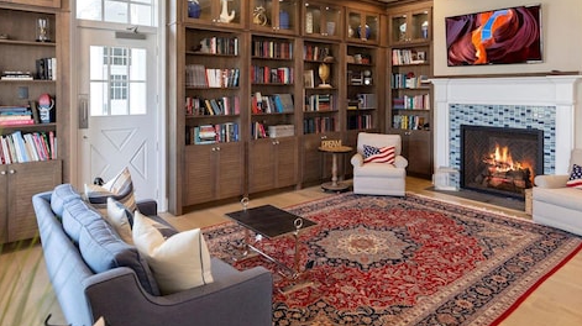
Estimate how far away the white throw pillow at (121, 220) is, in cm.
236.9
